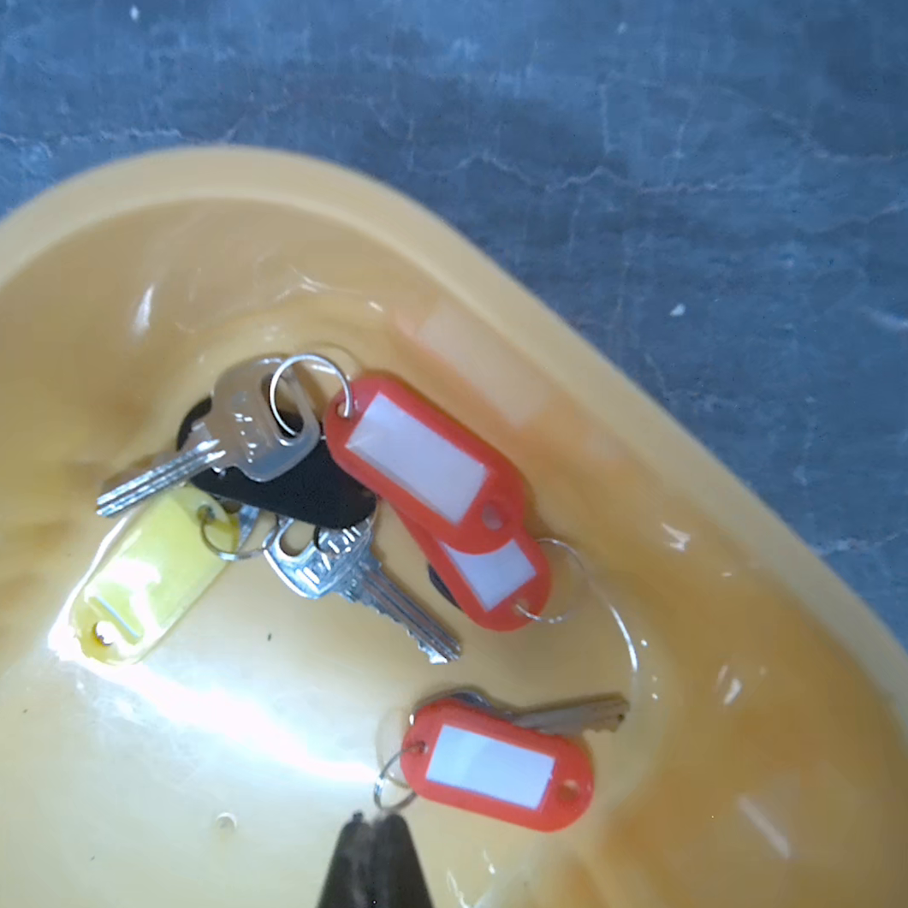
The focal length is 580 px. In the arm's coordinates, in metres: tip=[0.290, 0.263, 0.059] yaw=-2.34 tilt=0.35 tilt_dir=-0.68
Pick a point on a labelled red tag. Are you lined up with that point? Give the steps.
Labelled red tag: at (495, 580)
Spot straight below the gripper: (381, 699)
Offset right in the image ≈ 0.026 m
Offset up in the image ≈ 0.031 m
Image right, in the arm's axes = (cos(yaw), sin(yaw)) = (cos(-2.34), sin(-2.34)) = (-0.696, -0.718)
Image up, in the arm's axes = (-sin(yaw), cos(yaw)) = (0.718, -0.696)
Move = offset right × image right + offset up × image up = 0.026 × (-0.696, -0.718) + 0.031 × (0.718, -0.696) = (0.004, -0.040) m
Target = tip + move = (0.290, 0.263) + (0.004, -0.040) = (0.294, 0.223) m
Distance to move = √(0.004² + (-0.040)²) = 0.040 m
Lined up (within 0.02 m)? 0.040 ≥ 0.02, so no
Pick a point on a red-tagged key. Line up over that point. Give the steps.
Red-tagged key: at (483, 766)
Spot straight below the gripper: (381, 699)
Offset right in the image ≈ 0.025 m
Offset up in the image ≈ -0.012 m
Image right, in the arm's axes = (cos(yaw), sin(yaw)) = (cos(-2.34), sin(-2.34)) = (-0.696, -0.718)
Image up, in the arm's axes = (-sin(yaw), cos(yaw)) = (0.718, -0.696)
Move = offset right × image right + offset up × image up = 0.025 × (-0.696, -0.718) + (-0.012) × (0.718, -0.696) = (-0.026, -0.010) m
Target = tip + move = (0.290, 0.263) + (-0.026, -0.010) = (0.264, 0.253) m
Distance to move = √((-0.026)² + (-0.010)²) = 0.028 m
Lined up before moving (within 0.02 m)? 0.028 ≥ 0.02, so no
